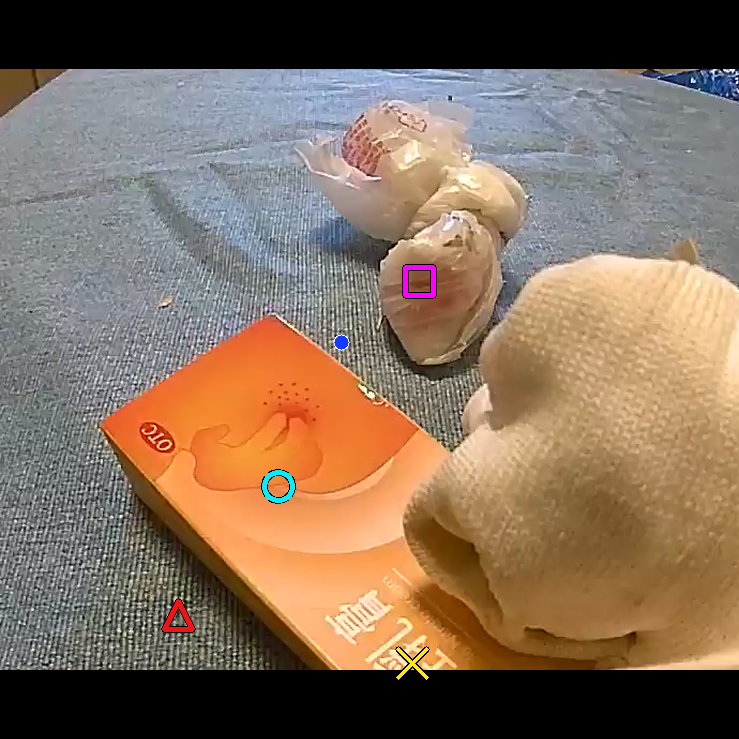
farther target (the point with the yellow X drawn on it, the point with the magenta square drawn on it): the point with the magenta square drawn on it
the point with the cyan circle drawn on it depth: 11.1 centimeters
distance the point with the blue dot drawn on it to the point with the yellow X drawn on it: 10.8 centimeters
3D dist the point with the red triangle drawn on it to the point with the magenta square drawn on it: 9.9 centimeters
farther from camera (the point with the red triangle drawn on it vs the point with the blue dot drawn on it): the point with the blue dot drawn on it
